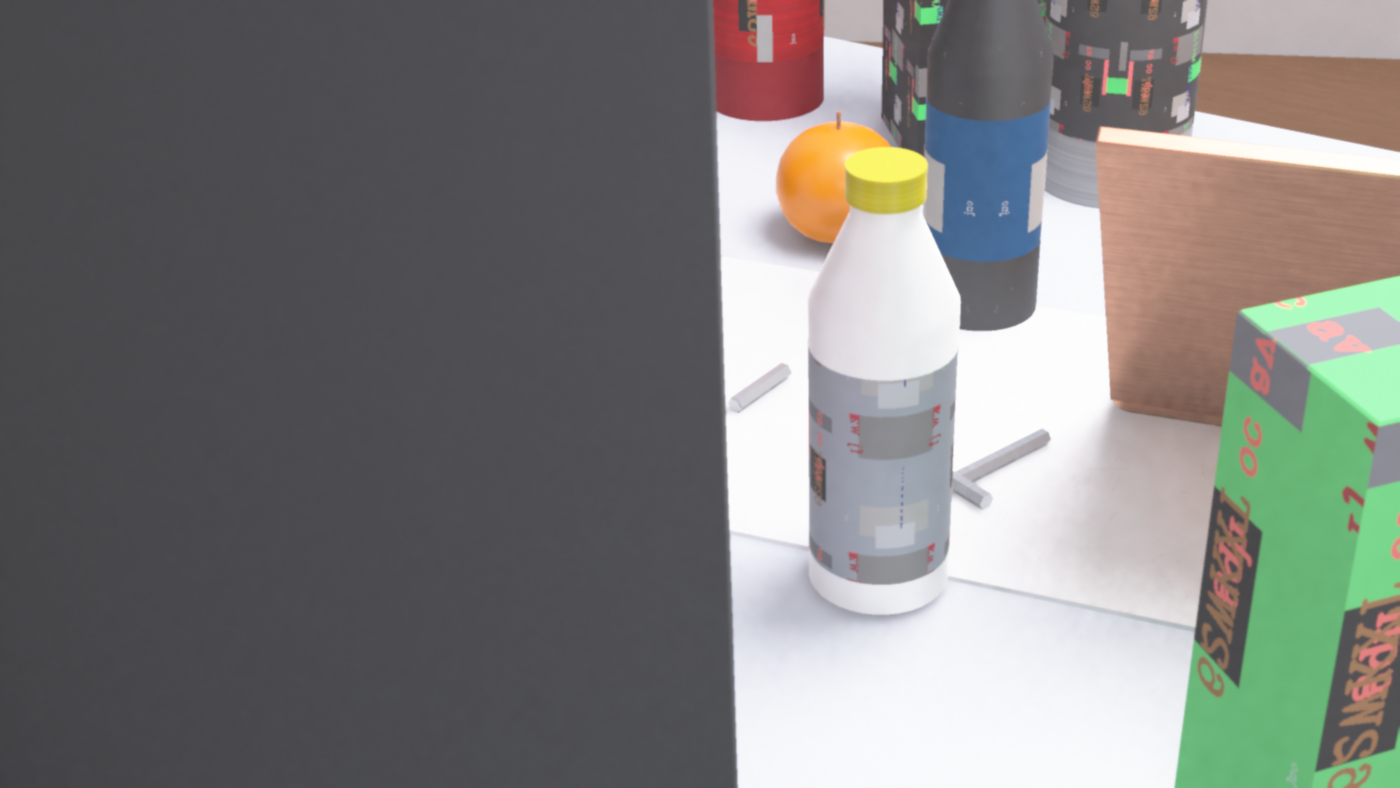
the bottle at <882, 396> range from camera (m)	0.701
range to the hex key at <993, 465> (m)	0.835
est. distance the hex key at <993, 465> to the bottle at <882, 396> (m)	0.151
the surface at <154, 440> depth (from camera) (m)	0.446
farther object (the surface at <973, 247> | the surface at <67, 777>)	surface at <973, 247>
which farther the surface at <1255, 230> vs the surface at <573, 538>	surface at <1255, 230>
camera depth of the surface at <1287, 692> (m)	0.573
est. distance the surface at <404, 341> to the surface at <573, 538> (m)	0.064
